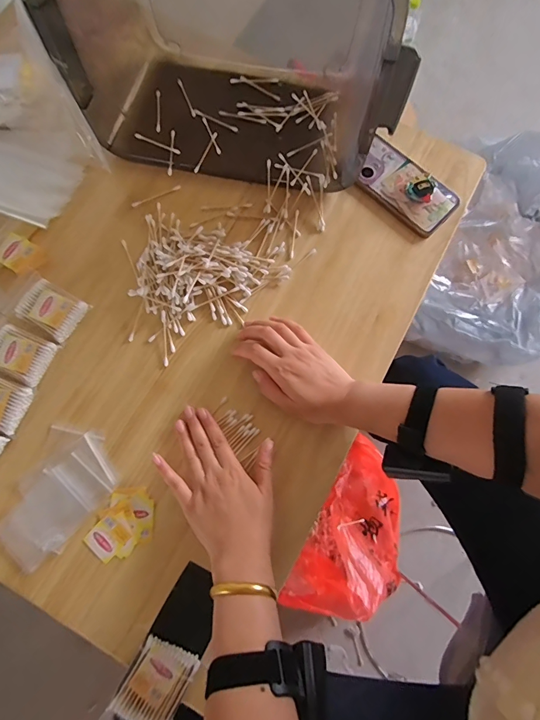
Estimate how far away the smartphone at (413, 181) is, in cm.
53.1
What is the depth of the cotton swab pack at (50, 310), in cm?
48.6
